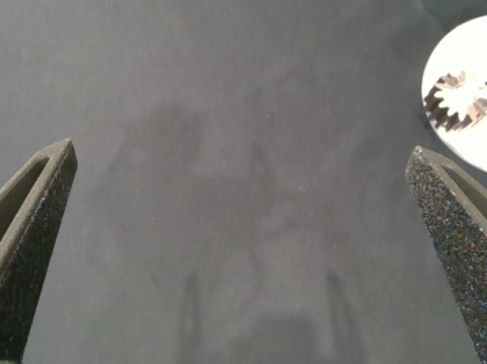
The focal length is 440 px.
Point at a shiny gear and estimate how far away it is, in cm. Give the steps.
Position in the image: (457, 102)
Edges: (439, 80), (479, 120)
Size in the image = √((479 − 439)² + (120 − 80)²) = 57 px
Actual size ≈ 4.1 cm
Depth = focal length × actual size ÷ size in the image = 440 × 4.1 ÷ 57 = 31.6 cm
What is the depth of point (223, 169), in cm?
35.6
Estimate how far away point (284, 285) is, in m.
0.33
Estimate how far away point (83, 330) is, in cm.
33.3
